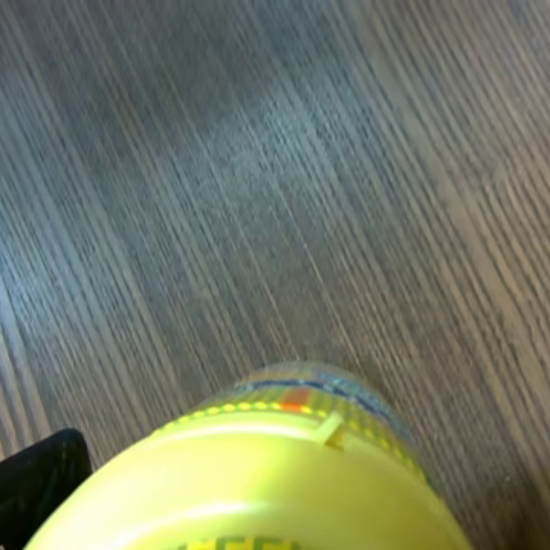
**How far do I shift left or right to line up with the can near (281, 471)?**
4 millimeters left

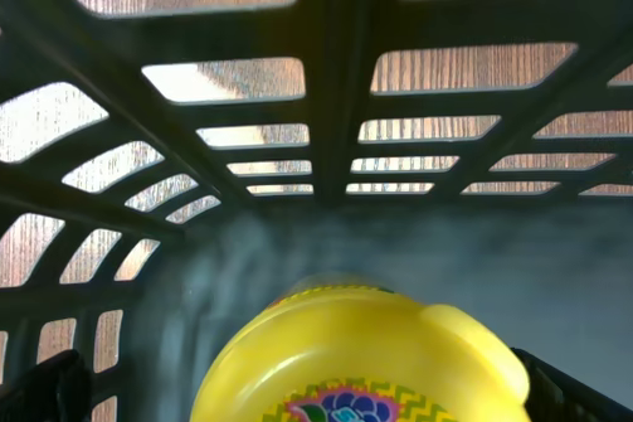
**How far do I shift left or right to line up with the yellow bottle near (361, 370)?**
10 millimeters right

